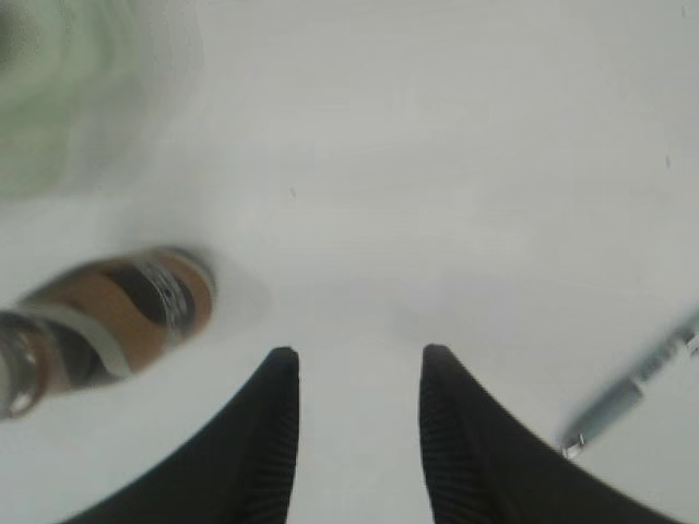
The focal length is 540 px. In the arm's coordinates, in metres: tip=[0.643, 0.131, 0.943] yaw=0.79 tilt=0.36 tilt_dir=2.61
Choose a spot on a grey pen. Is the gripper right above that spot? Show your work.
Grey pen: pixel (623, 397)
Going straight down, the gripper lands at: (384, 295)
Offset right in the image ≈ 0.127 m
Offset up in the image ≈ -0.053 m
Image right, in the arm's axes = (cos(yaw), sin(yaw)) = (cos(0.79), sin(0.79)) = (0.704, 0.710)
Image up, in the arm's axes = (-sin(yaw), cos(yaw)) = (-0.710, 0.704)
Move = offset right × image right + offset up × image up = 0.127 × (0.704, 0.710) + (-0.053) × (-0.710, 0.704) = (0.127, 0.053) m
New position = tip + move = (0.643, 0.131) + (0.127, 0.053) = (0.770, 0.184) m
Distance to move = √(0.127² + 0.053²) = 0.138 m
Lined up (within 0.02 m)? 0.138 ≥ 0.02, so no
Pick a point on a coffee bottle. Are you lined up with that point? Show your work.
Coffee bottle: pixel (105, 319)
Going straight down, the gripper lands at: (384, 295)
Offset right in the image ≈ -0.106 m
Offset up in the image ≈ -0.001 m
Image right, in the arm's axes = (cos(yaw), sin(yaw)) = (cos(0.79), sin(0.79)) = (0.704, 0.710)
Image up, in the arm's axes = (-sin(yaw), cos(yaw)) = (-0.710, 0.704)
Move = offset right × image right + offset up × image up = -0.106 × (0.704, 0.710) + (-0.001) × (-0.710, 0.704) = (-0.074, -0.076) m
New position = tip + move = (0.643, 0.131) + (-0.074, -0.076) = (0.569, 0.055) m
Distance to move = √((-0.074)² + (-0.076)²) = 0.106 m
Lined up (within 0.02 m)? 0.106 ≥ 0.02, so no
